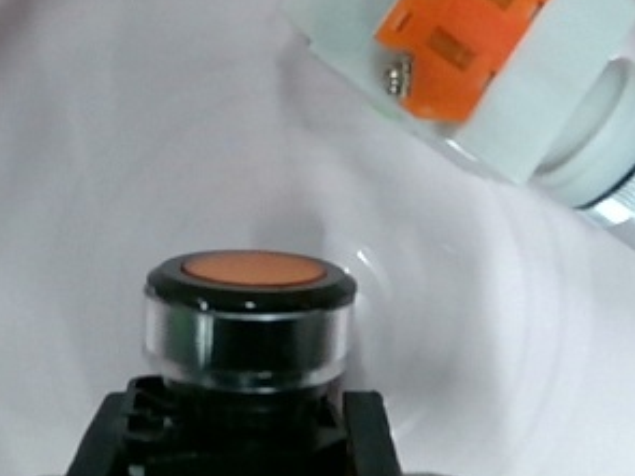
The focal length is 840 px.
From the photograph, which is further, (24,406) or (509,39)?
(24,406)

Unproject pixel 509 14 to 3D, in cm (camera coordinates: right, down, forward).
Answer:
(3.1, -3.6, 13.1)

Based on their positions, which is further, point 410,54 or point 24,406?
point 24,406

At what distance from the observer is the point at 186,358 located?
0.128 meters

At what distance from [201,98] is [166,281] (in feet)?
0.129

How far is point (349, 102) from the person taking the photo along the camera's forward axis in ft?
0.513

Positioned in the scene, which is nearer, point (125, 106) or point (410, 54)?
point (410, 54)

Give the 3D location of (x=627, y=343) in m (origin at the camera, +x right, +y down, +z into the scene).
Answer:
(0.060, 0.020, 0.166)

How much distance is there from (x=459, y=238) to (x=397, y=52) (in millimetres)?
44

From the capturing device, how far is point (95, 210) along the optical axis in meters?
0.155

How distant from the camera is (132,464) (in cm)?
13.6

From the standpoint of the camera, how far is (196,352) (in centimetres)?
12.7

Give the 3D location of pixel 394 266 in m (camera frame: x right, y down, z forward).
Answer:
(0.015, 0.005, 0.162)

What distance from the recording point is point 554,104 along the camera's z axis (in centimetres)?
13.4

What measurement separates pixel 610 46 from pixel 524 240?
0.144 feet

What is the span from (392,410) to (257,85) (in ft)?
0.222

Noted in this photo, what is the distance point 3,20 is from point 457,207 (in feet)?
0.298

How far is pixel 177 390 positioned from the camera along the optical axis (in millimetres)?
132

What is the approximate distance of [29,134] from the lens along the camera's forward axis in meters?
0.150

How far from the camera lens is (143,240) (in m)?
0.157
